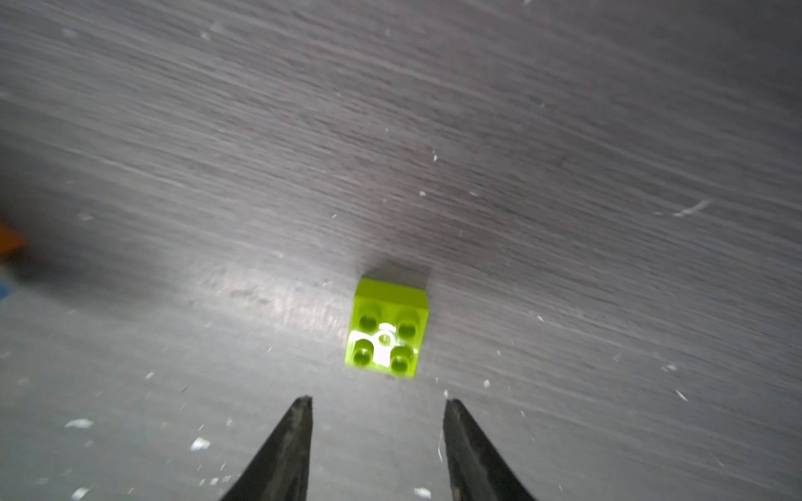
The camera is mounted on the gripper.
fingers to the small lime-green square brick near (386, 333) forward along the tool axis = 2.9 cm
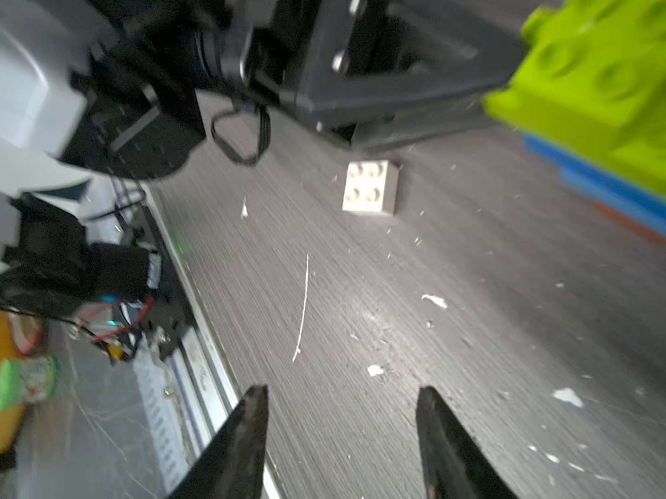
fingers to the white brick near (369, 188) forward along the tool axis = 13.6 cm
